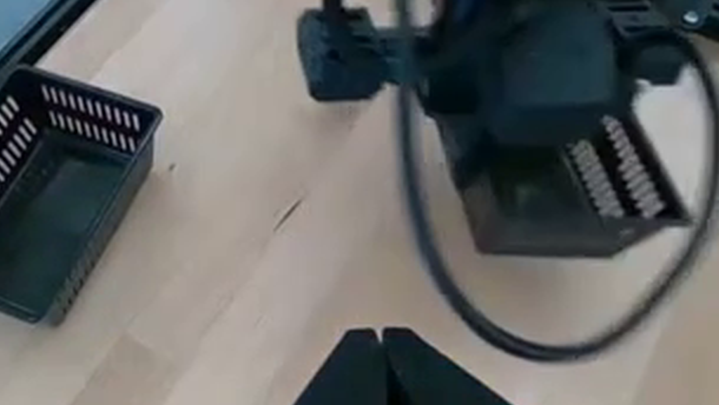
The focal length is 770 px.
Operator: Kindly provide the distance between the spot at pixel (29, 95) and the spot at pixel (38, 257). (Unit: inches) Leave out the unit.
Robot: 4.4
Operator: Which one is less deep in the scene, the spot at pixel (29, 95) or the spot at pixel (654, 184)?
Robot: spot at pixel (654, 184)
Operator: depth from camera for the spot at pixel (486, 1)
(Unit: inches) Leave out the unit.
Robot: 13.0
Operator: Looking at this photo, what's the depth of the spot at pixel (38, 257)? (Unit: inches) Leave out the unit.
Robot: 18.9
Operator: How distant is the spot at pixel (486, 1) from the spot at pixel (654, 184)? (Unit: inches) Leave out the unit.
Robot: 5.5
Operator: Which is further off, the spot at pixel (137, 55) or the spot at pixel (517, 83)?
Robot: spot at pixel (137, 55)
